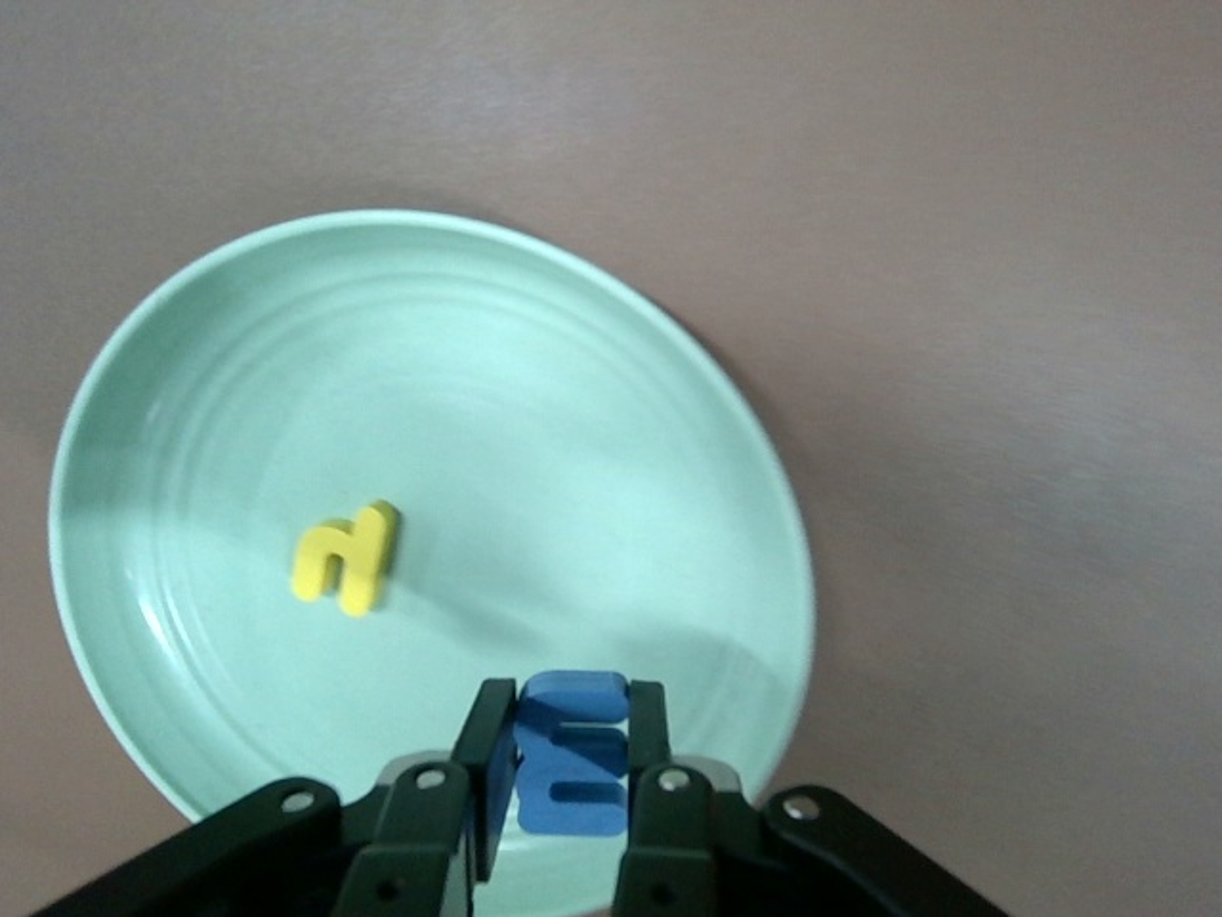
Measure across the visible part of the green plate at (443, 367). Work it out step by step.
Actual size ≈ 18.8 cm
Edge pixels: (51, 526), (789, 490)
Size in the image = sqrt((789 - 51)^2 + (526 - 490)^2) = 739 px
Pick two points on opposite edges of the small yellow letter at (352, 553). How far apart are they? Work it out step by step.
Actual size ≈ 2.4 cm
Edge pixels: (302, 538), (388, 564)
Size in the image = sqrt((388 - 302)^2 + (564 - 538)^2) = 90 px
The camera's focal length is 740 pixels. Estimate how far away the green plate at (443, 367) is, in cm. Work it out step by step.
Distance from the camera = focal length * actual size / size in the image = 740 * 18.8 / 739 = 18.8 cm
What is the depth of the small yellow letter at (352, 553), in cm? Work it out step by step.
Distance from the camera = focal length * actual size / size in the image = 740 * 2.4 / 90 = 19.7 cm
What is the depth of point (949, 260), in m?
0.178
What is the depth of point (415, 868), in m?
0.089
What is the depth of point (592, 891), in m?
0.208
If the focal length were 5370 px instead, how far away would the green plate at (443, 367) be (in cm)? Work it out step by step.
Distance from the camera = focal length * actual size / size in the image = 5370 * 18.8 / 739 = 136.6 cm
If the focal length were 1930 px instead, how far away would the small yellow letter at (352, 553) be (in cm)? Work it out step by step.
Distance from the camera = focal length * actual size / size in the image = 1930 * 2.4 / 90 = 51.5 cm
